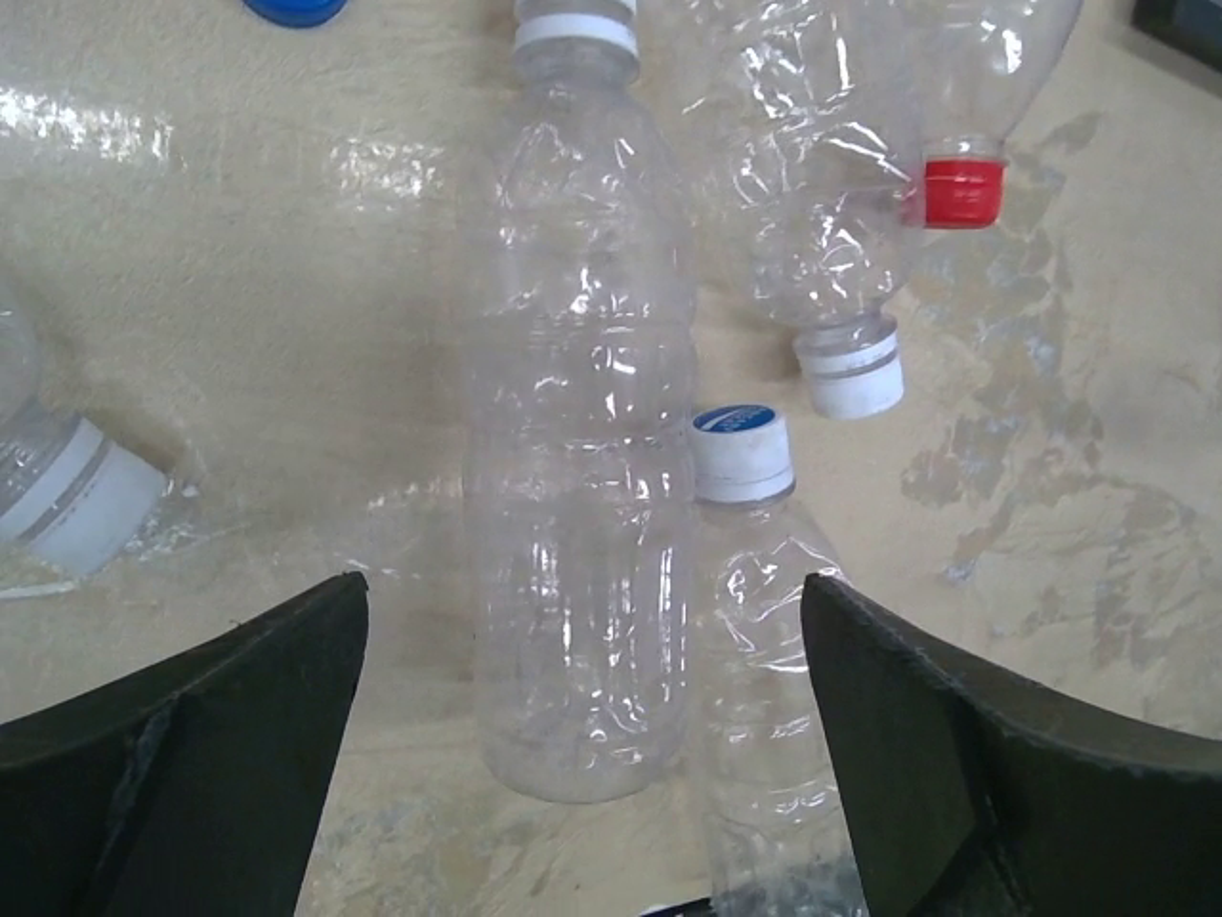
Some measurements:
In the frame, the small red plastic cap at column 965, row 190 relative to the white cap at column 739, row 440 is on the right.
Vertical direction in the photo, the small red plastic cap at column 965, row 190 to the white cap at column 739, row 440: down.
